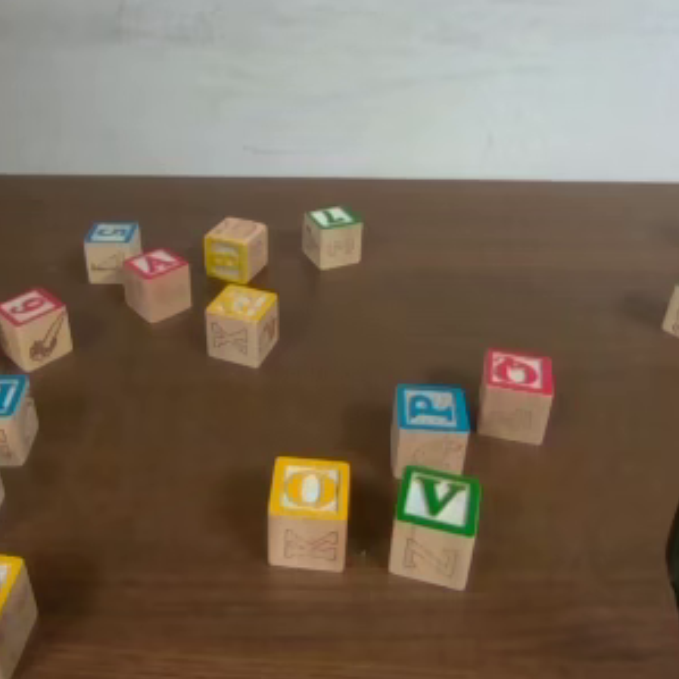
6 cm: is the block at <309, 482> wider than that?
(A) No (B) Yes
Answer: (A)
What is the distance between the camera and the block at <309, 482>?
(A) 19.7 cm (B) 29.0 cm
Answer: (B)
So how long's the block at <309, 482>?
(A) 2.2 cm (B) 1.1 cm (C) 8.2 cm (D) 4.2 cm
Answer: (D)
